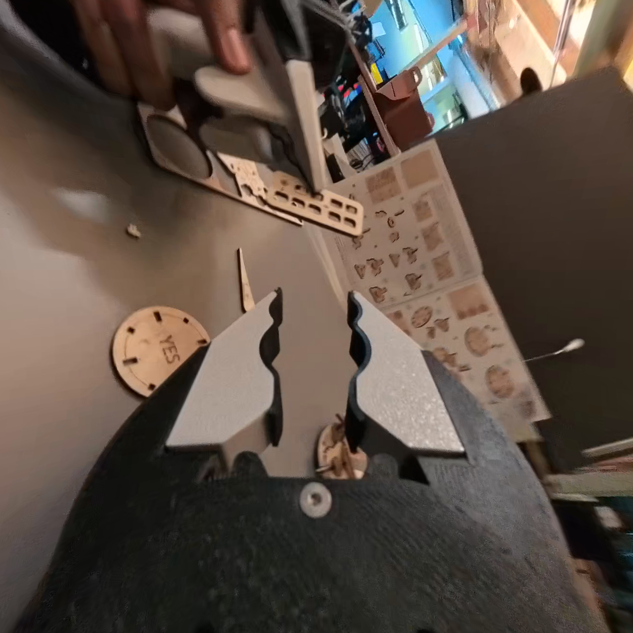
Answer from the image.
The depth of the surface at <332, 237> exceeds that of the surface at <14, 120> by 22.7 cm.
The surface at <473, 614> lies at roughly 3.8 cm from the camera.
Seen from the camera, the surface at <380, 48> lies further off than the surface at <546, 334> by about 445.7 cm.
